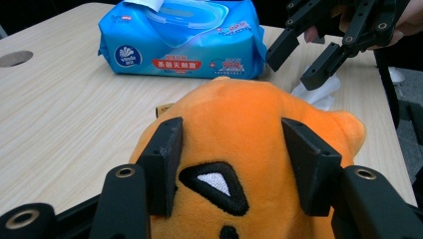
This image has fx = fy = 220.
Estimate how far from the lens point x=75, y=109 is.
25.1 cm from the camera.
How far away does point x=182, y=11 sit from the point where this was shot?
The camera is 28.2 cm from point x=182, y=11.
Tell me the distance from the viewpoint to point x=416, y=113.
Roughly 115.0 cm from the viewpoint.
